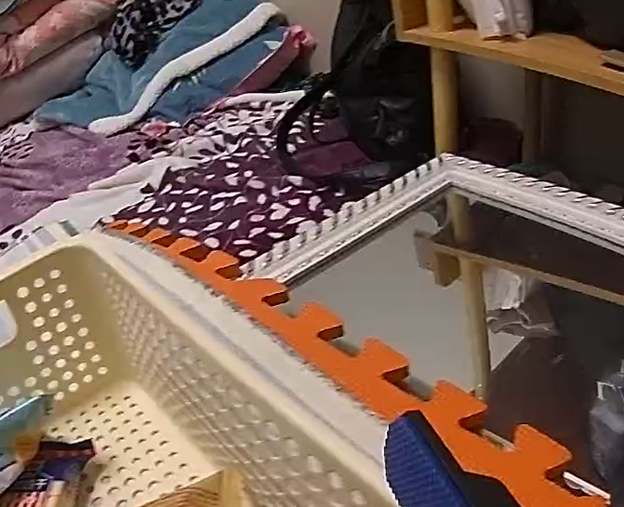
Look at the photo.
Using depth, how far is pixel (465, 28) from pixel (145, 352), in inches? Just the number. 18.8
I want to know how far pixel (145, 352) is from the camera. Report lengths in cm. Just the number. 29.0
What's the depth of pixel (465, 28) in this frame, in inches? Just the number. 22.3
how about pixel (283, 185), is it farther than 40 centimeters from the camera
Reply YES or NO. YES
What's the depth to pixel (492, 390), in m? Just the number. 0.329
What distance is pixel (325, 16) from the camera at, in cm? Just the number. 109.7
